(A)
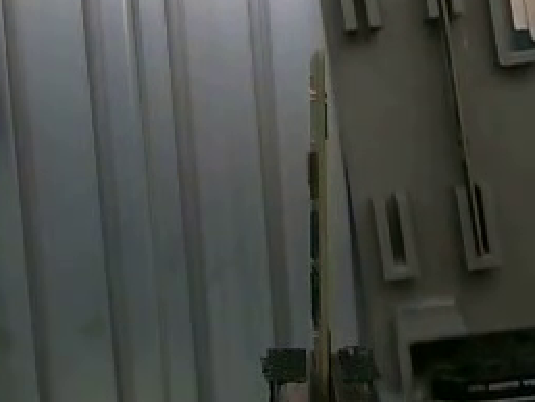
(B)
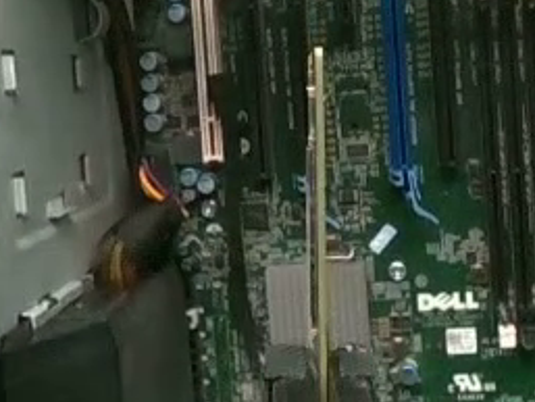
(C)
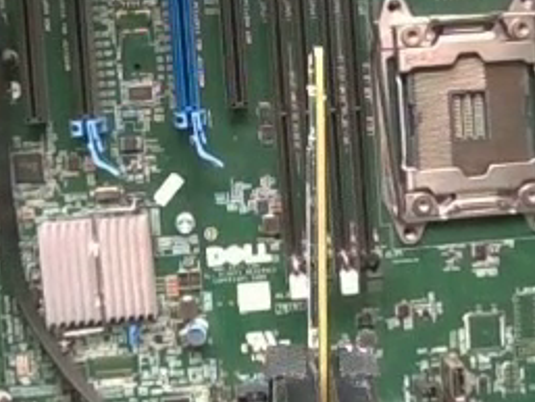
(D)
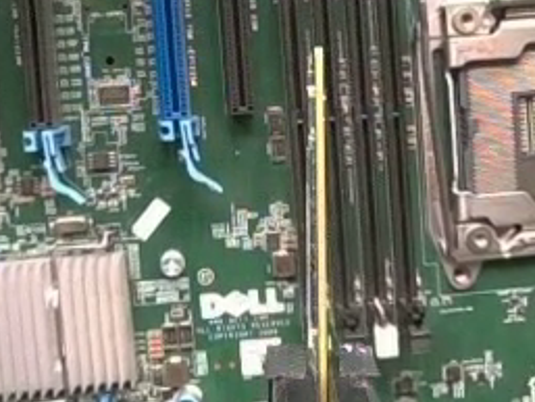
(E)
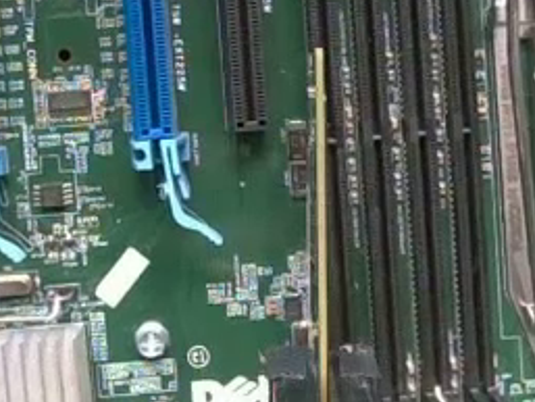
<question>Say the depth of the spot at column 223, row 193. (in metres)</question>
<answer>0.19</answer>
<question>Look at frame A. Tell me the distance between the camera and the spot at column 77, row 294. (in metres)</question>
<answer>0.40</answer>
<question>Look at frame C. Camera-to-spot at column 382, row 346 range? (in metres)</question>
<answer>0.35</answer>
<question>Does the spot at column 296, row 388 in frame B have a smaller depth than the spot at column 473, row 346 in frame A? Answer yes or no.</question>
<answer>yes</answer>
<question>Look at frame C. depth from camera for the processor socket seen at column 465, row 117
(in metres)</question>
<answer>0.34</answer>
